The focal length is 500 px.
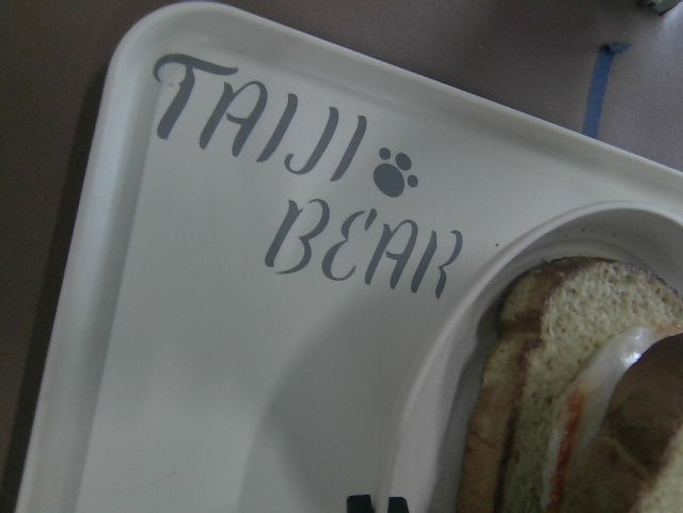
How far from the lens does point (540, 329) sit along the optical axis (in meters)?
0.16

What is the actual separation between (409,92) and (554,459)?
0.474 feet

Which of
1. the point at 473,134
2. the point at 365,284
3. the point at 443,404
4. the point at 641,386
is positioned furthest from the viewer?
the point at 473,134

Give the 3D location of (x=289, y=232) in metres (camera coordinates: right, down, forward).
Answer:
(-0.020, -0.010, 0.185)

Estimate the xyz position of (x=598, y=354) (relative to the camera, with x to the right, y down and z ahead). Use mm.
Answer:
(85, 31, 165)

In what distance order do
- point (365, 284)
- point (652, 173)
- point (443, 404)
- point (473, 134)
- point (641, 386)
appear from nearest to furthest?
point (641, 386) < point (443, 404) < point (365, 284) < point (473, 134) < point (652, 173)

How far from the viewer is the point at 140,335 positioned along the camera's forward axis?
0.17 meters

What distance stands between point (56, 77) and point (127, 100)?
2.3 cm

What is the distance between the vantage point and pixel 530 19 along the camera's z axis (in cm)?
23.3

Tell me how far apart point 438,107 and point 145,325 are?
0.469 feet

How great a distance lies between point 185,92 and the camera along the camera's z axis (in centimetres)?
17.2

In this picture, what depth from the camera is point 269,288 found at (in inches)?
7.15

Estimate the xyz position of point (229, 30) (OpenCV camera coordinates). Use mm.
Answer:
(-39, -80, 174)

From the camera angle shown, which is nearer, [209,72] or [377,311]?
[209,72]

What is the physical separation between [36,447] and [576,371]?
172mm

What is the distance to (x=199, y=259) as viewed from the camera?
173 millimetres

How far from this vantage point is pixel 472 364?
0.18 m

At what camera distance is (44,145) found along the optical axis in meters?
0.16

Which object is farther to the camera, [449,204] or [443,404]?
[449,204]

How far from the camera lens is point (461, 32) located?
21.8cm

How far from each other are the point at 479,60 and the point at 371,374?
0.14m

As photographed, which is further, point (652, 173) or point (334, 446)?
point (652, 173)

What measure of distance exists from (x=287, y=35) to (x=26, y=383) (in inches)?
5.70
